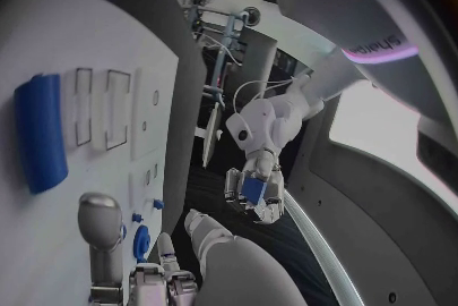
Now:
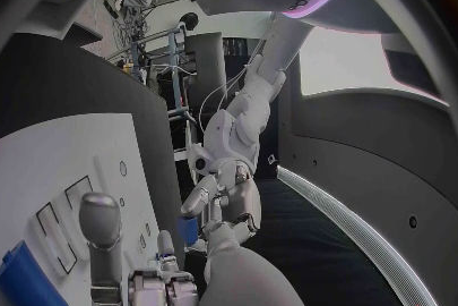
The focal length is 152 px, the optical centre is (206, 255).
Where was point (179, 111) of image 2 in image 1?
[212, 90]
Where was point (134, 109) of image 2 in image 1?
[181, 56]
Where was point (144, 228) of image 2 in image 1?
[153, 166]
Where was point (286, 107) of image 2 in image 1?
[311, 139]
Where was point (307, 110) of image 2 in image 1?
[327, 153]
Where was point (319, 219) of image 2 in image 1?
[307, 255]
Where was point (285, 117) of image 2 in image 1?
[306, 149]
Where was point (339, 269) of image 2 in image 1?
out of view
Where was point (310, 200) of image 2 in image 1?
[304, 234]
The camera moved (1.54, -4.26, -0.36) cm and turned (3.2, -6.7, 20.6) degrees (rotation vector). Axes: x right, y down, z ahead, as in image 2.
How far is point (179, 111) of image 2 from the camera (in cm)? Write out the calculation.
Match in image 1: (212, 90)
Lens distortion: too large to triangulate
Depth ≈ 103.7 cm
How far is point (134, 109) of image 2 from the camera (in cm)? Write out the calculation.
Match in image 1: (181, 56)
Lens distortion: too large to triangulate
Depth ≈ 26.4 cm
